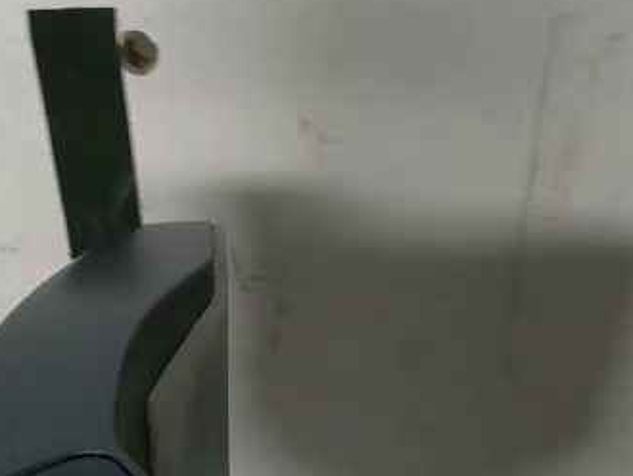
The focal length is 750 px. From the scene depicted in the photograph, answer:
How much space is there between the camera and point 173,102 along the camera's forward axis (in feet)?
0.574

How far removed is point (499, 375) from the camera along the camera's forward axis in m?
0.207

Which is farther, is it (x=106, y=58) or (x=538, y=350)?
(x=538, y=350)

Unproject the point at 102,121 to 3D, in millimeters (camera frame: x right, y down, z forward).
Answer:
(-51, -28, 176)

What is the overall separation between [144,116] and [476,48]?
0.074 metres

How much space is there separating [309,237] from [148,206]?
0.041 metres

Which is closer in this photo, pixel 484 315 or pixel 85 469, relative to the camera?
pixel 85 469

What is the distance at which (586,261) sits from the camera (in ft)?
0.632

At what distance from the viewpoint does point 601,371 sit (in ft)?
0.677

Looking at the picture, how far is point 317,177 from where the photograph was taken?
0.601 ft

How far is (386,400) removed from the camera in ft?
0.695

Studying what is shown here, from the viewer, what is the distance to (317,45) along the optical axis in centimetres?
17.0

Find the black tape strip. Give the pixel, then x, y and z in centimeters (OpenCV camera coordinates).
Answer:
[85, 131], at (-5.5, -2.6, 17.7)

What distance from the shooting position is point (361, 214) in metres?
0.187

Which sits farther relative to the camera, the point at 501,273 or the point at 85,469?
the point at 501,273

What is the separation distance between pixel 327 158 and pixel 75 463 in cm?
12.1

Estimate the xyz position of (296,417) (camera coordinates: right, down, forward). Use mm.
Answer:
(-6, 52, 215)

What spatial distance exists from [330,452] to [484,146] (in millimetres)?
98
